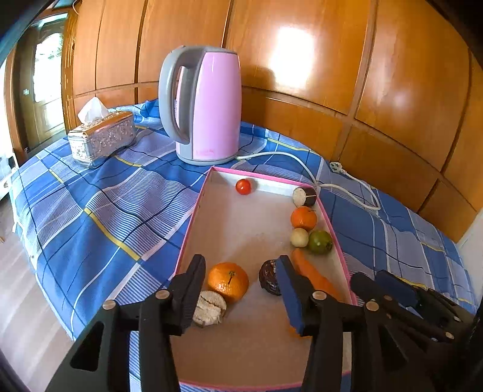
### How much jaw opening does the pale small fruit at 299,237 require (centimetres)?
Just about 2.5cm.

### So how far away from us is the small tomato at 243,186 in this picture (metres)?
Roughly 0.292m.

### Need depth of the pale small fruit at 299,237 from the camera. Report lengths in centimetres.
Roughly 22.8cm.

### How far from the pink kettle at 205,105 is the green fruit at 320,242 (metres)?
Around 0.285m, point to point.

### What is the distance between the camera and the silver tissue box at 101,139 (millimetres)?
It's about 316mm away.

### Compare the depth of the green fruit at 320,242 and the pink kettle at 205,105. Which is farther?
That's the pink kettle.

